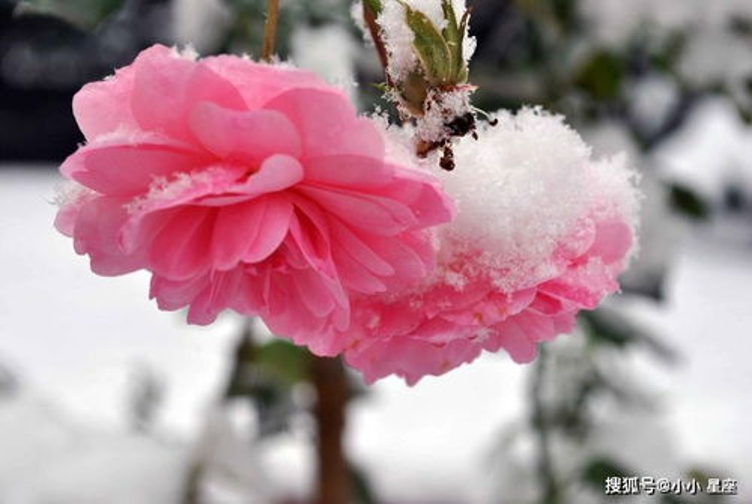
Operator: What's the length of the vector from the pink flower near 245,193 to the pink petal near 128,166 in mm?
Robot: Around 24 millimeters.
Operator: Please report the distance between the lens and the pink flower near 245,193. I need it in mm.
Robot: Around 274 millimeters.
